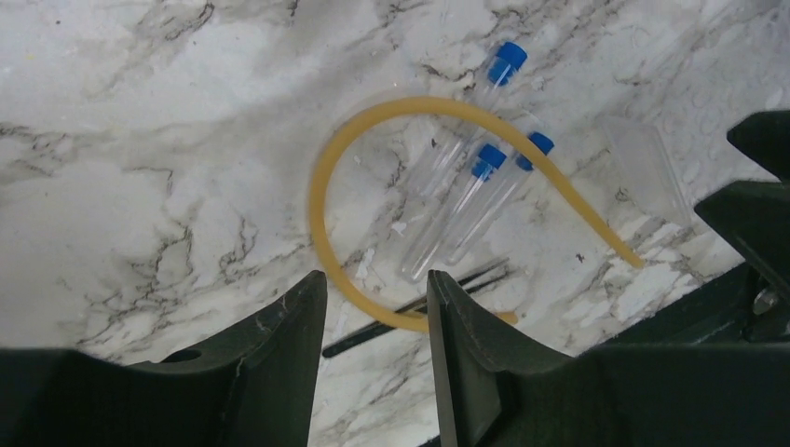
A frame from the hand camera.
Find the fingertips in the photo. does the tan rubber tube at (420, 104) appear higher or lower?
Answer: In the photo, the tan rubber tube at (420, 104) appears higher than the fingertips.
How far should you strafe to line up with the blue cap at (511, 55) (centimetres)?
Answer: It's 5.9 centimetres right.
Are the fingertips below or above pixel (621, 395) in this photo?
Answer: In the photo, the fingertips are above pixel (621, 395).
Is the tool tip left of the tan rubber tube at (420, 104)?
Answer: Yes
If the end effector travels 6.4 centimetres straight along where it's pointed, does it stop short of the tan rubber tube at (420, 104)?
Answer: Yes
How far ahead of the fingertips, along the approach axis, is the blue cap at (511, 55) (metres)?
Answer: 0.094 metres in the pointing direction.
